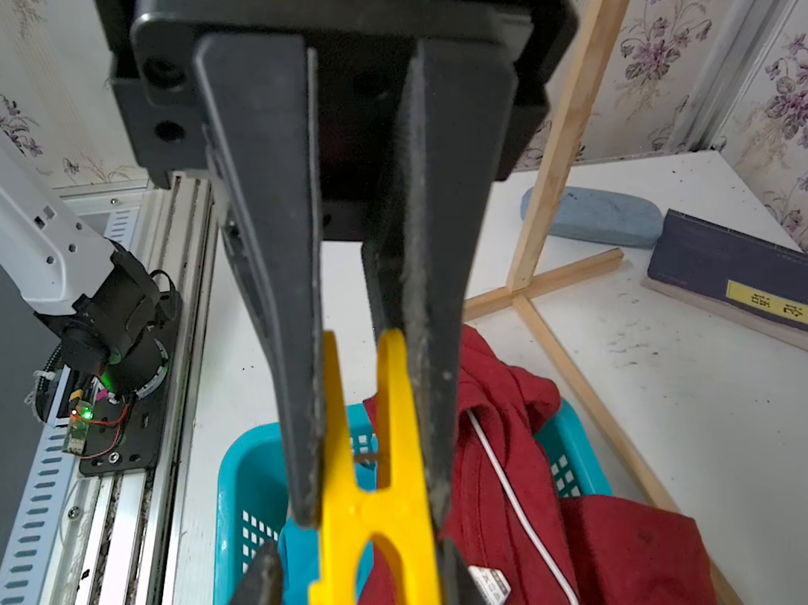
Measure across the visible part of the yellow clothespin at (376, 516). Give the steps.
True size: about 1.8 cm
Edges: (320, 523), (429, 511)
Size in pixels = sqrt((429 - 320)^2 + (523 - 511)^2) = 110 px
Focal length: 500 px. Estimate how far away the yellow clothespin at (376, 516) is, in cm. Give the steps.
Distance = focal length * true size / size in pixels = 500 * 1.8 / 110 = 8.2 cm
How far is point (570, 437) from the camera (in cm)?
35.9
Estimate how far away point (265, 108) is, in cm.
9.1
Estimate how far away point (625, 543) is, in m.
0.304
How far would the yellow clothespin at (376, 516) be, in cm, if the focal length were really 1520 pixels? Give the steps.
Distance = focal length * true size / size in pixels = 1520 * 1.8 / 110 = 24.9 cm
